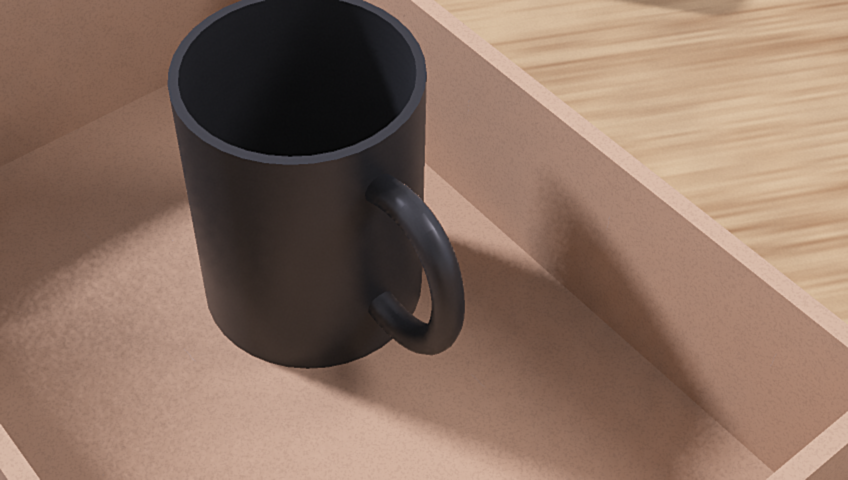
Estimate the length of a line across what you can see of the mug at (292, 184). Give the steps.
Actual size ≈ 7.2 cm
Opposite edges: (189, 202), (424, 162)
Size in pixels = √((424 - 189)² + (202 - 162)²) = 238 px
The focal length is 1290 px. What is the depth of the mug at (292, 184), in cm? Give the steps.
Depth = focal length · actual size / size in pixels = 1290 · 7.2 / 238 = 39.0 cm
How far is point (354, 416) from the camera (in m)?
0.415
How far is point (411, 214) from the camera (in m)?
0.360
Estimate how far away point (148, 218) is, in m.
0.469
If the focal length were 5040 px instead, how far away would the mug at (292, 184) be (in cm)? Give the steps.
Depth = focal length · actual size / size in pixels = 5040 · 7.2 / 238 = 152.5 cm
